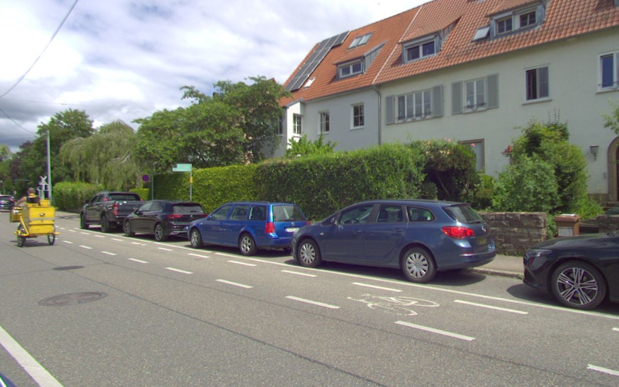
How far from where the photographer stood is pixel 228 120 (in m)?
22.6

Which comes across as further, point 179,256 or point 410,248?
point 179,256

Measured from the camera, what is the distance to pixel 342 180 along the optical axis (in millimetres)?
14014

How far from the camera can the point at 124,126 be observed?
33.1 meters

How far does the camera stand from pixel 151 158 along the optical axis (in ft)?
72.1

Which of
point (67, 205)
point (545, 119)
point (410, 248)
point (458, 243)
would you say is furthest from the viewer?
point (67, 205)

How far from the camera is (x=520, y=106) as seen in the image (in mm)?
17709

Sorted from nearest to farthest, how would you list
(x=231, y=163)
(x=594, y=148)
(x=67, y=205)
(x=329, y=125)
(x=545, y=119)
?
1. (x=594, y=148)
2. (x=545, y=119)
3. (x=231, y=163)
4. (x=329, y=125)
5. (x=67, y=205)

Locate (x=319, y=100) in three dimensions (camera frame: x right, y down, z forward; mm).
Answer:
(659, -5704, 26318)

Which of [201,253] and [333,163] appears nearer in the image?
[201,253]

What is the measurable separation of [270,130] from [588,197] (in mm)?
20565

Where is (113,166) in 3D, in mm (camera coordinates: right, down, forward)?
(-13458, -1866, 29796)

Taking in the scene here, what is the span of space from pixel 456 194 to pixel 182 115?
47.6ft

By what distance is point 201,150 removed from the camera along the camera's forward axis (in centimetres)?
2249

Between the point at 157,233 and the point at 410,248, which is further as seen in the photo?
the point at 157,233

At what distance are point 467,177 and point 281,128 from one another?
55.3 feet

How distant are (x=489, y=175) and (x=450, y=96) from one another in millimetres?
4326

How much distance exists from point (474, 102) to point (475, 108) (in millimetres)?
4400

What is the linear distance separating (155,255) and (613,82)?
19.3 m

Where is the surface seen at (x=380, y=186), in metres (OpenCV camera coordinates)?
(2.22, -0.22, 12.96)

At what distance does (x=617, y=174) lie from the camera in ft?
50.2

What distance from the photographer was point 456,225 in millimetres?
7081

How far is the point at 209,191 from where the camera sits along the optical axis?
2014cm
